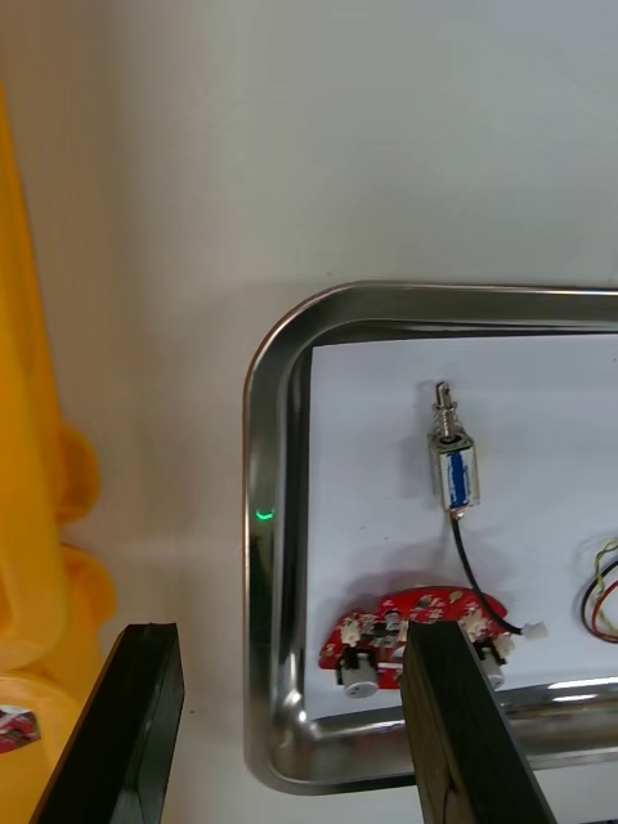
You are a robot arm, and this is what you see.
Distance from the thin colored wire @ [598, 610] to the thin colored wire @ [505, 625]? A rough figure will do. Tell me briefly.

The distance is about 6 centimeters.

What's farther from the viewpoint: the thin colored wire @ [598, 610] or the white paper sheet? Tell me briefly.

the thin colored wire

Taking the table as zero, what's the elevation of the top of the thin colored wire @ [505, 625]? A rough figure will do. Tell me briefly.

It reaches 2 centimeters.

